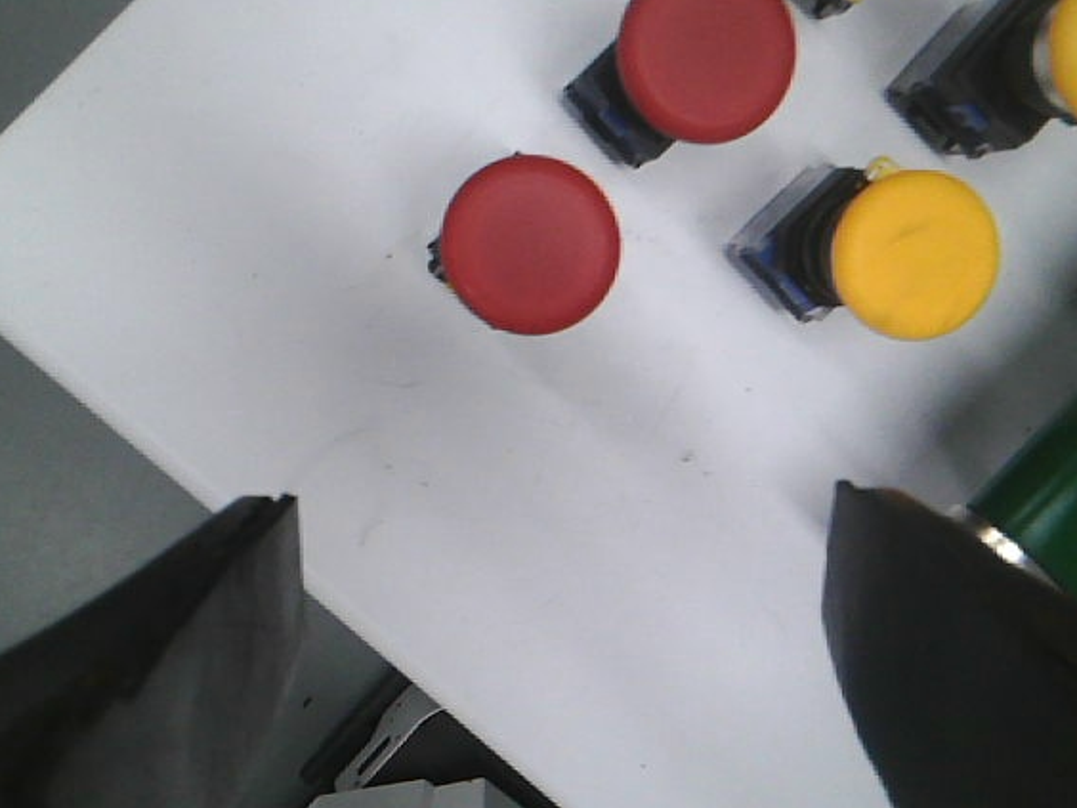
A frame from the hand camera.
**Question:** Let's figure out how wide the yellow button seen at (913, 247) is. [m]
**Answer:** ~0.037m

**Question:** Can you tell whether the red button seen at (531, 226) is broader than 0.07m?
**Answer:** no

